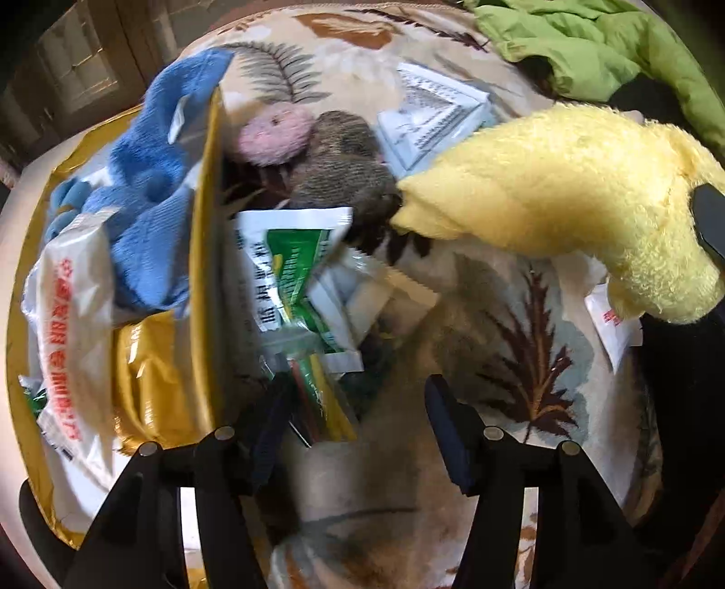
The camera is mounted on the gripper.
sensor-to-pixel (x=364, y=173) distance: 0.12 meters.
pixel (x=478, y=187) distance from lens: 0.07 meters.
sensor-to-pixel (x=373, y=503) distance: 0.12 meters.
